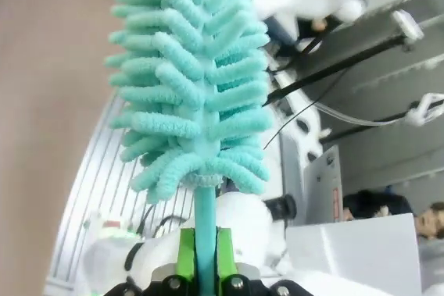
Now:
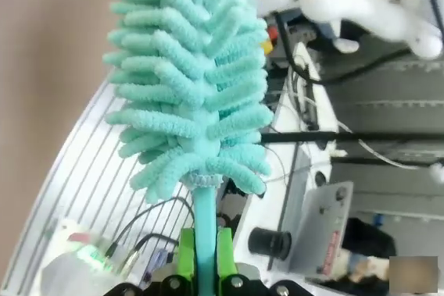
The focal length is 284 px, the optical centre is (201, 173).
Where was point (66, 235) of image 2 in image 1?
[101, 223]
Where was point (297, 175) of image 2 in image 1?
[287, 155]
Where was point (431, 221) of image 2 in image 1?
[437, 174]
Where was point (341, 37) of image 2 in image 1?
[300, 39]
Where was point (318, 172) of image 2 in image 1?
[309, 154]
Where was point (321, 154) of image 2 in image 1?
[308, 136]
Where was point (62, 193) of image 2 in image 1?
[92, 190]
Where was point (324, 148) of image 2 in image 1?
[309, 131]
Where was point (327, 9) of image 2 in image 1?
[261, 6]
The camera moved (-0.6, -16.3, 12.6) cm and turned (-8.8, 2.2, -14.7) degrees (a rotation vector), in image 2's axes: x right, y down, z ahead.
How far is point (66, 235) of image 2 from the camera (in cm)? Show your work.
Same point in image 1: (101, 223)
Lens distortion: too large to triangulate
Depth ≈ 49.0 cm
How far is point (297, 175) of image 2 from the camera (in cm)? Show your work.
Same point in image 1: (287, 155)
Lens distortion: small
With the camera's turn undone = (287, 155) rotated by (8.8, -2.2, 14.7) degrees = (284, 133)
Shift in y = 133 - 175 = -42 px
Pixels from centre = 133 - 173 = -40 px
Depth = (focal length × move down - pixels from centre × move ahead) / shift = (284 × (-16.3) - (-40) × 12.6) / (-42) = (-4629.2 - (-504)) / (-42) = -4125.2 / (-42) = 98.2 cm
